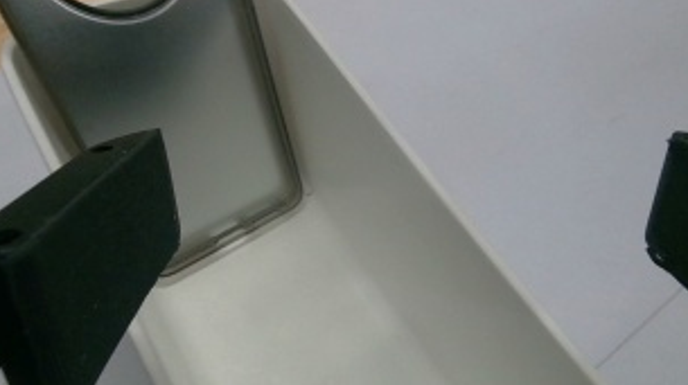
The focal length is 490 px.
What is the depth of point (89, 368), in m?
0.066
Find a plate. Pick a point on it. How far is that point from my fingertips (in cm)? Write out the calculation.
Where the fingertips would meet: at (403, 170), depth ≈ 10.8 cm
Plate: at (156, 91), depth ≈ 18.6 cm
Forward = object depth − fingertip depth = 18.6 − 10.8 = 7.8 cm
Right of the fingertips ≈ -9.0 cm
Down from the fingertips ≈ -3.4 cm
Total distance = √(forward² + right² + down²) = √(7.8² + (-9.0)² + (-3.4)²) = 12.4 cm
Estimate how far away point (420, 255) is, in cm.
17.9
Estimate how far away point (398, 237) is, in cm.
18.7
